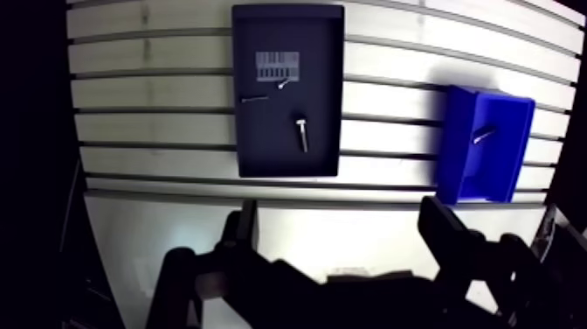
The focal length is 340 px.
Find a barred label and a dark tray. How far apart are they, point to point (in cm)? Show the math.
Barred label: at (278, 63), depth ≈ 38.7 cm
Dark tray: at (288, 36), depth ≈ 37.4 cm
Difference across the image ≈ 3.3 cm
Depth difference = 38.7 - 37.4 = 1.3 cm
Total distance = √(difference across the image² + depth difference²) = √(3.3² + 1.3²) = 3.5 cm
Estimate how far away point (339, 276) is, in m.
0.511
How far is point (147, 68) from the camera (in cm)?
39.0
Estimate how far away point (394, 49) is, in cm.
38.4
